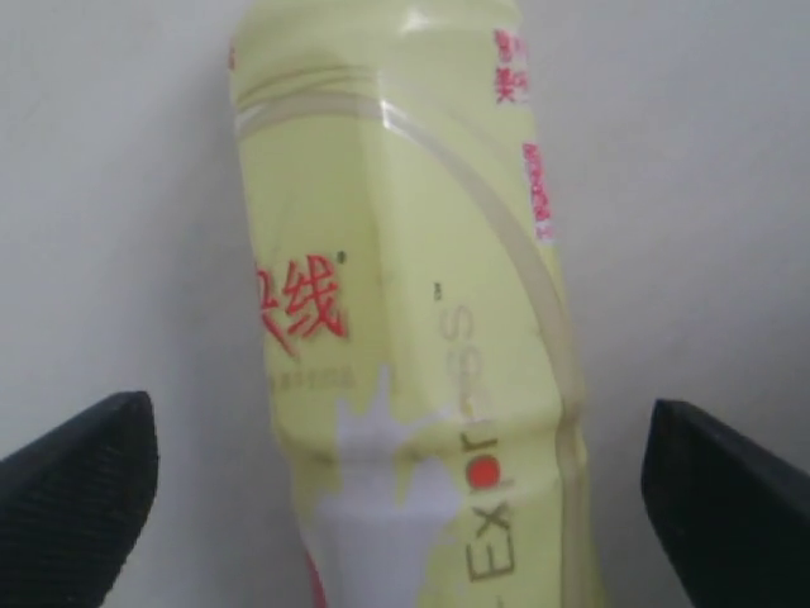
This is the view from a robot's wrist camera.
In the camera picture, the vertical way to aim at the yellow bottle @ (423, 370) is up.
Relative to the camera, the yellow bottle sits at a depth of 10.2 cm.
